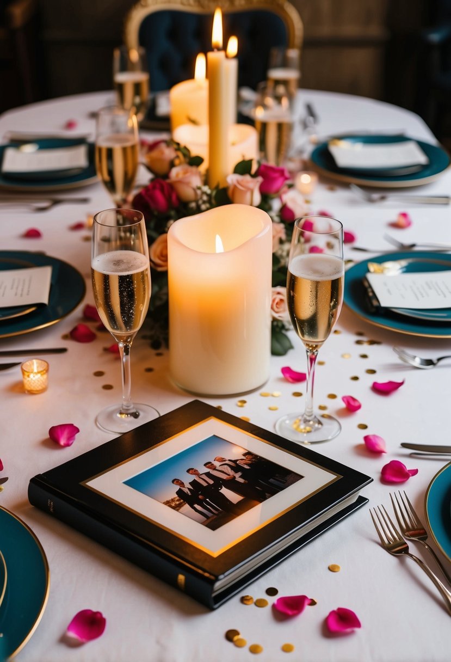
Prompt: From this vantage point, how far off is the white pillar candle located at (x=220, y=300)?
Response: Approx. 119.0 centimeters.

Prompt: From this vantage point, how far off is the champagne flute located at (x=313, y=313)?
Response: Approx. 112.7 centimeters.

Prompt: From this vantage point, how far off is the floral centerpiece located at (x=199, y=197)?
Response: Approx. 134.9 centimeters.

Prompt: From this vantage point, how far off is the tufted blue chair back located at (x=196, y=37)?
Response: Approx. 296.7 centimeters.

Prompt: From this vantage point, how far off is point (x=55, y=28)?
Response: Approx. 376.4 centimeters.

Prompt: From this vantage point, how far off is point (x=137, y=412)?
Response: Approx. 120.4 centimeters.

